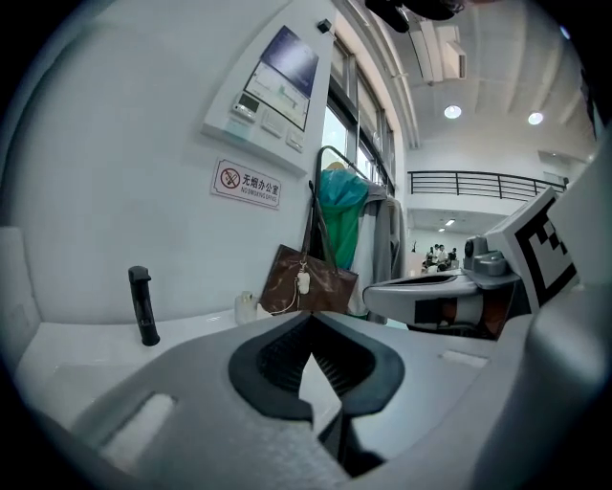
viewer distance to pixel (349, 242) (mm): 672
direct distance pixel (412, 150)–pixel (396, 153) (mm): 1354
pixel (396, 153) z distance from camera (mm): 3207
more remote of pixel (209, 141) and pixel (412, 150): pixel (412, 150)
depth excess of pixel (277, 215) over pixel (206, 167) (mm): 210
